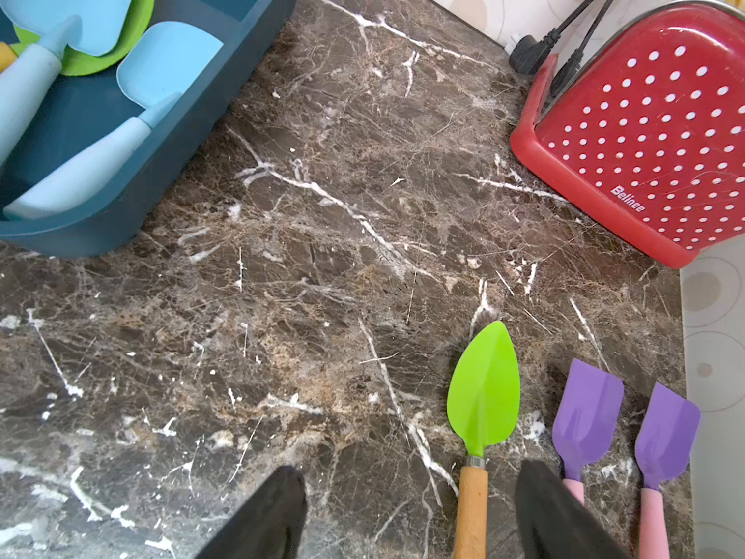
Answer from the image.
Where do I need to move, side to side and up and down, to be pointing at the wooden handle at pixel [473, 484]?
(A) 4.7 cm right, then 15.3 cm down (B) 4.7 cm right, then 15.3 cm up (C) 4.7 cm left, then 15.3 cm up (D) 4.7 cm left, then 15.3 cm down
(A)

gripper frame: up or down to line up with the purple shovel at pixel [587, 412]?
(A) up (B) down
(B)

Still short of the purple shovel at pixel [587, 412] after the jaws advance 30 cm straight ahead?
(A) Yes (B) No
(B)

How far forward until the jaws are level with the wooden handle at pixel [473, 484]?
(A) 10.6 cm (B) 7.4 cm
(A)

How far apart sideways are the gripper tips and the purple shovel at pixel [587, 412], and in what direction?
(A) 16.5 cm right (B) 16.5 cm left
(A)

